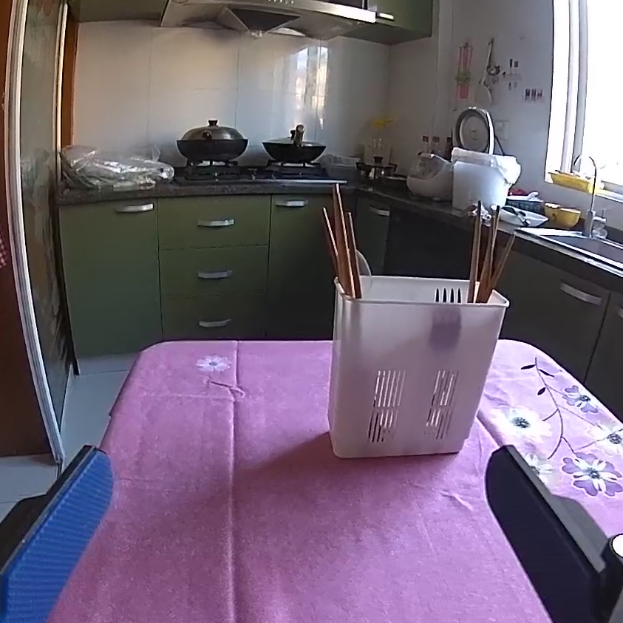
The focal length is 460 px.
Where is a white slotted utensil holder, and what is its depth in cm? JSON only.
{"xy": [414, 365], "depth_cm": 36.7}
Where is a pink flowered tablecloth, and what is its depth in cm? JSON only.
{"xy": [273, 542], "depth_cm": 31.3}
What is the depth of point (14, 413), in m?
1.231
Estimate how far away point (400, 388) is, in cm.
37.7
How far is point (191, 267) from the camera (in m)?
1.845
